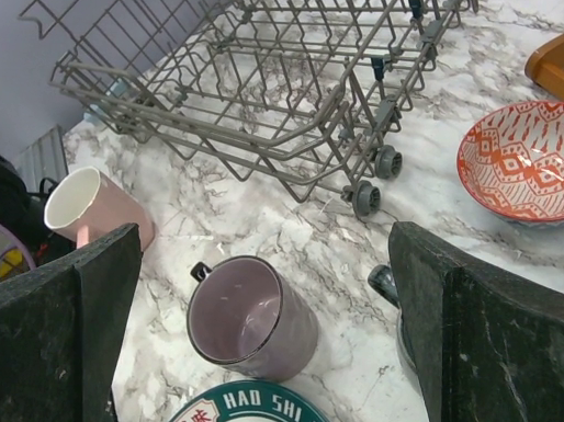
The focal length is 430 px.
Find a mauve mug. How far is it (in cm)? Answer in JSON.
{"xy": [252, 327], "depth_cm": 41.6}
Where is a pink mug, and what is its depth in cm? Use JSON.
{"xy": [81, 223], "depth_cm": 46.3}
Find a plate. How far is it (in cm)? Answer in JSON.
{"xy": [243, 409], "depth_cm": 36.4}
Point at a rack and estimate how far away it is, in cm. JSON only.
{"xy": [308, 54], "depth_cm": 59.5}
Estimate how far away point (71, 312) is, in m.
0.098
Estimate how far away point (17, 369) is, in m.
0.077
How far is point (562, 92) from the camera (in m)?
0.409
